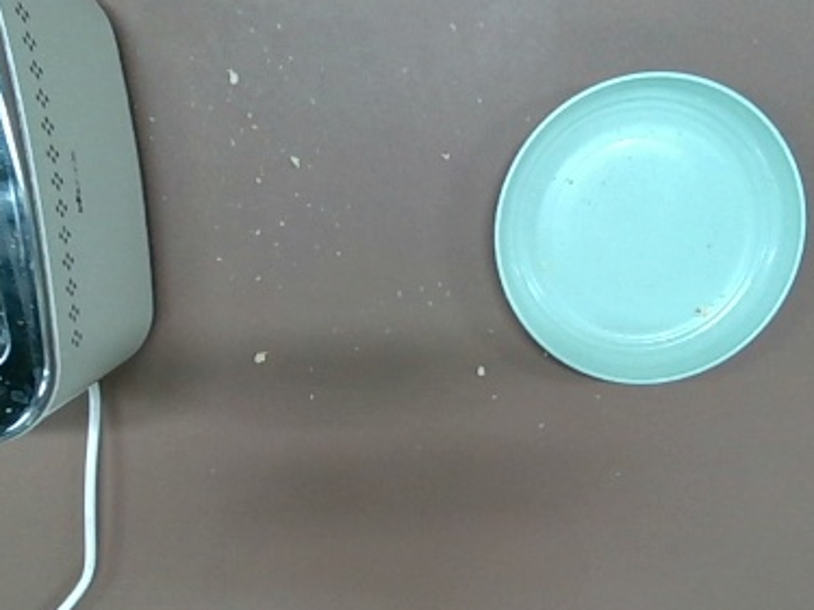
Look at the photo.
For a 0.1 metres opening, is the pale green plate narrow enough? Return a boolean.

False

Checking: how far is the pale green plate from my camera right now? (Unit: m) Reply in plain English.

Maybe 0.553 metres.

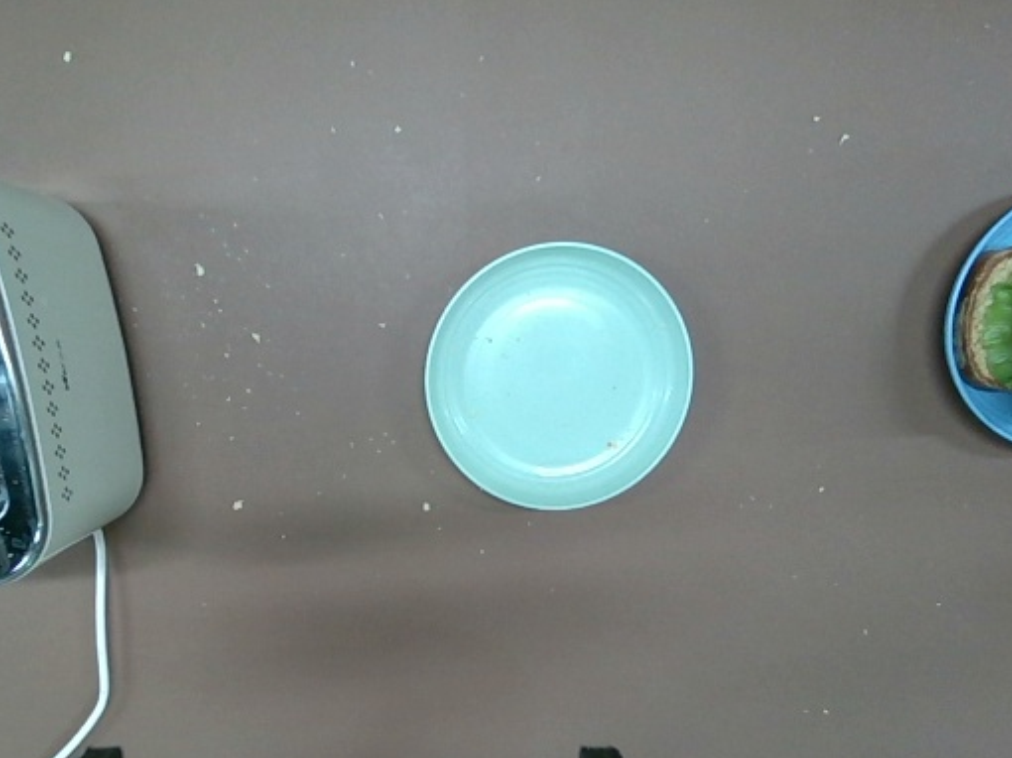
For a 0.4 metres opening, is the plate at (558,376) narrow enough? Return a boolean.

True

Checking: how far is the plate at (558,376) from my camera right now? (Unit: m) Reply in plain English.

Maybe 0.588 metres.

